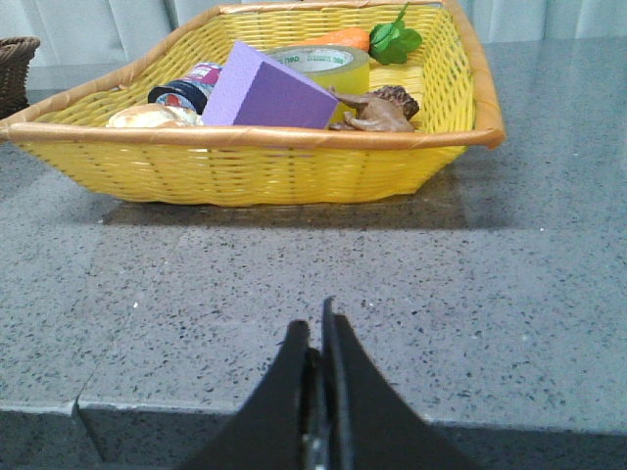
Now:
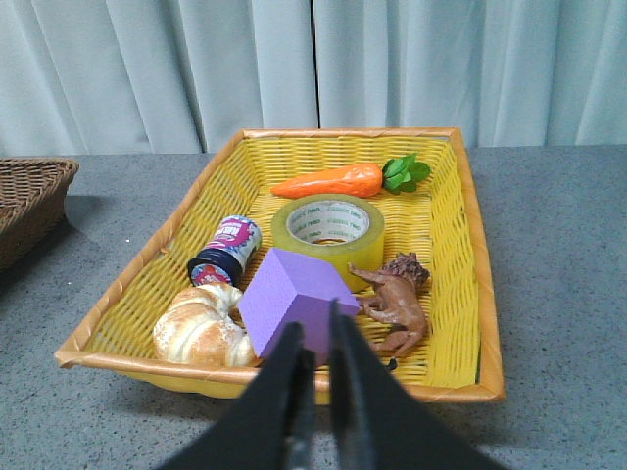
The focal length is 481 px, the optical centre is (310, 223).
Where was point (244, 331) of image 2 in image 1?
hidden
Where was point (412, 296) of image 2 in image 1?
[399, 113]
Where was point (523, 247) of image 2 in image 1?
[522, 100]
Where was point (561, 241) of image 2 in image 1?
[564, 95]
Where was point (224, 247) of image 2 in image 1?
[190, 81]
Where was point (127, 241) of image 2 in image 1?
hidden
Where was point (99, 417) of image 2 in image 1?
[39, 229]
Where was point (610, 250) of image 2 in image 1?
[617, 98]
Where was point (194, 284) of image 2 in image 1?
hidden
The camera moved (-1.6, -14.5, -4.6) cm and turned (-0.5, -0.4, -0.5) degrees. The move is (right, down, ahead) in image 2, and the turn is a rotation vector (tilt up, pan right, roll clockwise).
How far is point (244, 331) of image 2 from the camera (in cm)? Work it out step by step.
Same point in image 1: hidden, so can't triangulate
Estimated depth ~ 36.7 cm
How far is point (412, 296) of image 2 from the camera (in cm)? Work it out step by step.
Same point in image 1: (399, 113)
Lens distortion: small
With the camera's turn undone = (399, 113) rotated by (0.5, 0.4, 0.5) degrees = (404, 109)
Disparity in y = 109 - 296 = -187 px
Pixels from centre = 109 - 223 = -114 px
Depth = (focal length * move down - pixels from centre * move ahead) / disparity = (481 * (-14.5) - (-114) * (-4.6)) / (-187) = (-6974.5 - 524.4) / (-187) = -7498.9 / (-187) = 40.1 cm
